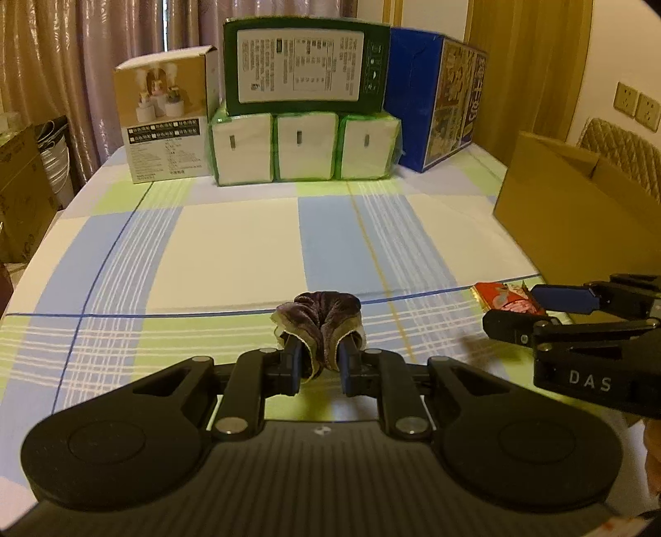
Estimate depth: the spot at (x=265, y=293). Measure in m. Roughly 0.264 metres.
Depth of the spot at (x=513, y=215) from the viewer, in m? Roughly 0.342 metres.
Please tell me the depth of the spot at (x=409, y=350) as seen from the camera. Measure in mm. Roughly 228 millimetres.
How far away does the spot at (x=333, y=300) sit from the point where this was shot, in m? Roughly 0.166 metres.
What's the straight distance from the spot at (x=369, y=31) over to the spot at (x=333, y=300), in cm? Roughly 33.0 centimetres.
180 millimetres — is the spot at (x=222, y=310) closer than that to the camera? No.
